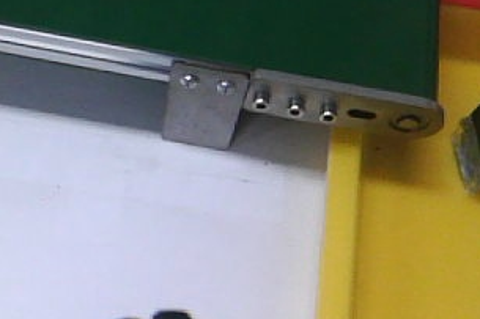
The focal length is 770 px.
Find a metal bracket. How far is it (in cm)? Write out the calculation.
Position in the image: (206, 96)
Edges: (167, 99), (240, 111)
Size in the image = √((240 - 167)² + (111 - 99)²) = 74 px
Physical size ≈ 3.3 cm
Distance from the camera = focal length × physical size / size in the image = 770 × 3.3 / 74 = 34.3 cm
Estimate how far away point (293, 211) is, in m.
0.368
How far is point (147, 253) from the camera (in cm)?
35.6
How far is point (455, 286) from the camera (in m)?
0.353
